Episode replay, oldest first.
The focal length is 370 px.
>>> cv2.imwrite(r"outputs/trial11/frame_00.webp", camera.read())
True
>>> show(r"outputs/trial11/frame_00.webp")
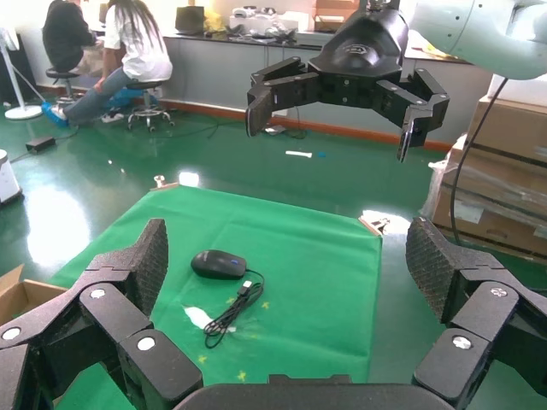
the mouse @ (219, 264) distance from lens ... 0.70 m
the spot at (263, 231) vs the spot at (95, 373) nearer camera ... the spot at (95, 373)
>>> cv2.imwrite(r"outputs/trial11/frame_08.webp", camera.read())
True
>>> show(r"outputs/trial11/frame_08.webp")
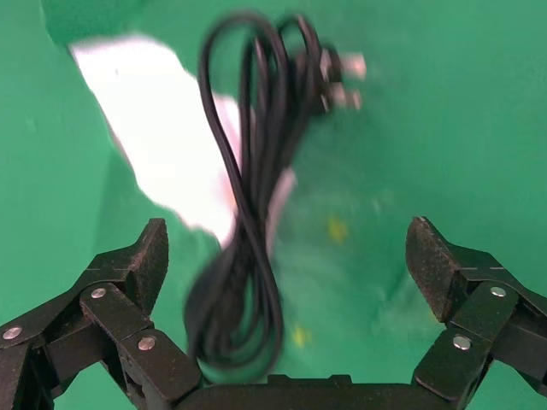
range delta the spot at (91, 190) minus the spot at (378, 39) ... 0.05 m
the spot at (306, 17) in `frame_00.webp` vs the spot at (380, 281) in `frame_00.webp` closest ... the spot at (380, 281) in `frame_00.webp`
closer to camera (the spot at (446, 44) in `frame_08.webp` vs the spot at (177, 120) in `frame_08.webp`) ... the spot at (446, 44) in `frame_08.webp`
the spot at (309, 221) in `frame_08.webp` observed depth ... 0.23 m
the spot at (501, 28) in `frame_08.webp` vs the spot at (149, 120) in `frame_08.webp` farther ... the spot at (149, 120) in `frame_08.webp`
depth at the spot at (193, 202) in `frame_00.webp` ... 0.92 m
